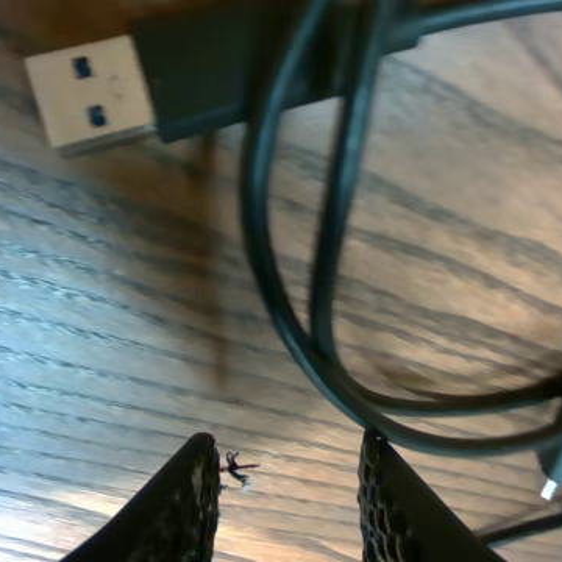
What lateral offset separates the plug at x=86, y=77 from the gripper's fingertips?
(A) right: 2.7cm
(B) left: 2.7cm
B
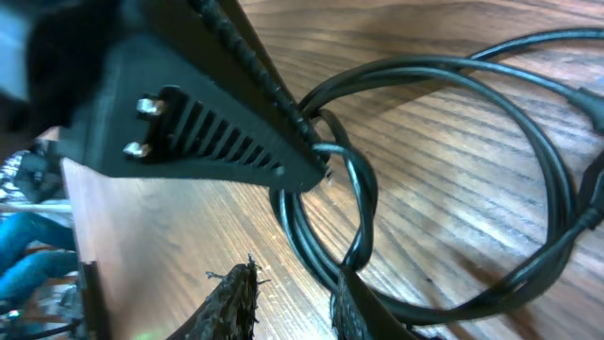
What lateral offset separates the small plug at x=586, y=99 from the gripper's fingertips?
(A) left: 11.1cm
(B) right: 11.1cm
B
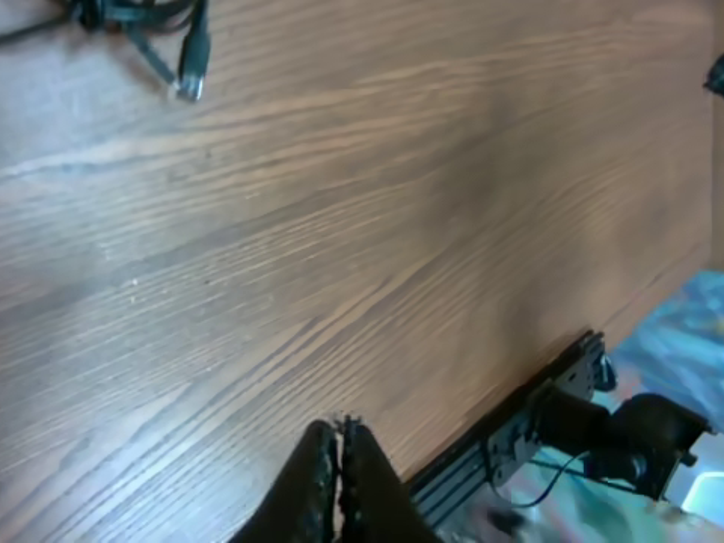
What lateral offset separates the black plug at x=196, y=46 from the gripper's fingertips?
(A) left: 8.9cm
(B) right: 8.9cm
A
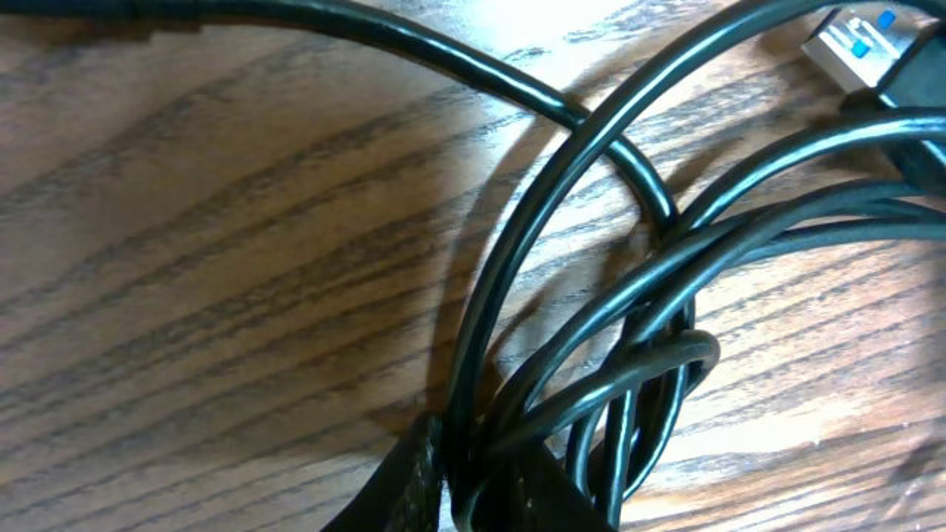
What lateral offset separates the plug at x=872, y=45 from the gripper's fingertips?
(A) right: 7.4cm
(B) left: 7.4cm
A
